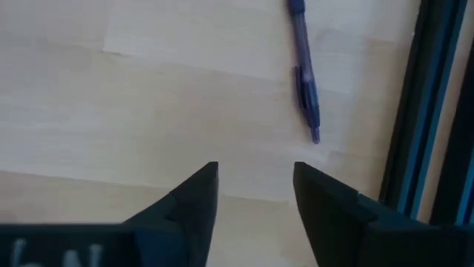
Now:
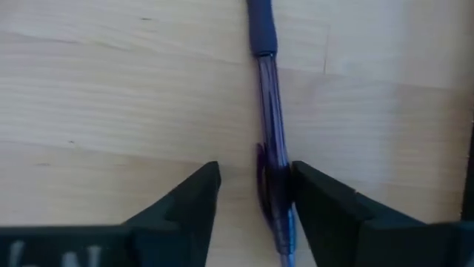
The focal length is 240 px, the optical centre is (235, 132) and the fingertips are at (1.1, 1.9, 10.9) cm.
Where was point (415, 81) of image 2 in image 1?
[377, 37]
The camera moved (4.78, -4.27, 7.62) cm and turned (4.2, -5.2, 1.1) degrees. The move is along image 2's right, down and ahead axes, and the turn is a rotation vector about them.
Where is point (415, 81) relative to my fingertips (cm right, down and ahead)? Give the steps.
Match in image 1: (377, 37)
Lens distortion: small, but there's too little parallax to triangulate reliably
Depth by eye: about 10.6 cm
Right of the camera: about 8.1 cm
Down from the camera: about -2.3 cm
From the fingertips = (right, down, depth) - fingertips = (8.1, -2.3, 10.6) - (1.1, 1.9, 10.9) = (7.0, -4.2, -0.3) cm
Is that point where the fingertips would close? no
